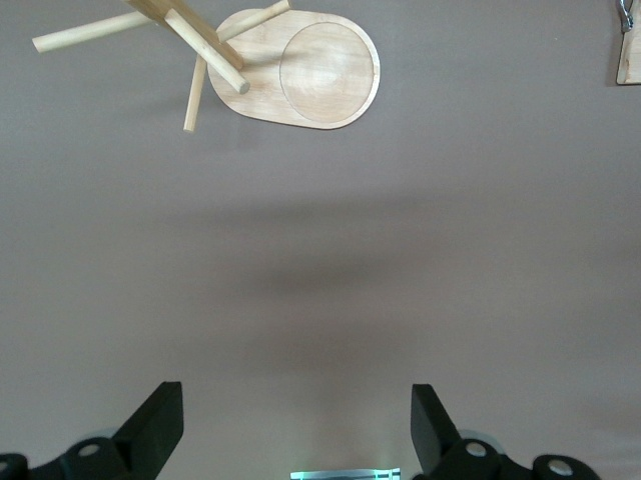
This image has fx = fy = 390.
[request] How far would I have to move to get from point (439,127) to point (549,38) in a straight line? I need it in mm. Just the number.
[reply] 170
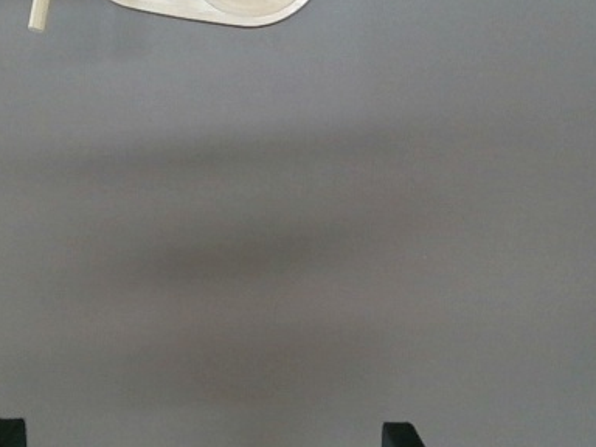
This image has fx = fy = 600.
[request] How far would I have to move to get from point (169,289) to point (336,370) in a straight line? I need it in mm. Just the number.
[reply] 189
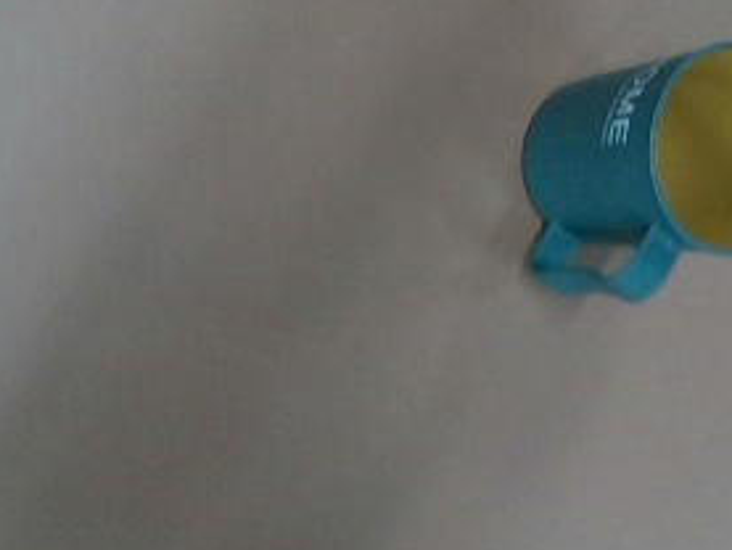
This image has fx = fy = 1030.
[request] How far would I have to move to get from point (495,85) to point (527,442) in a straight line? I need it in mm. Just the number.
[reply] 162
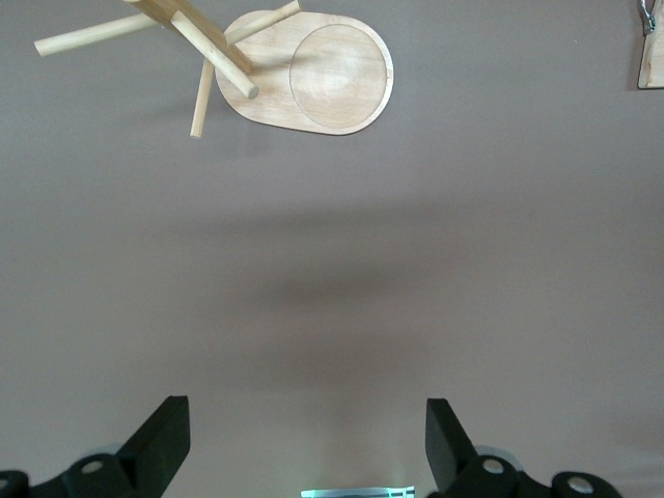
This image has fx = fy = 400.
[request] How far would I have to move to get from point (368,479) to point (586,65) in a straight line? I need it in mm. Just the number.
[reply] 695
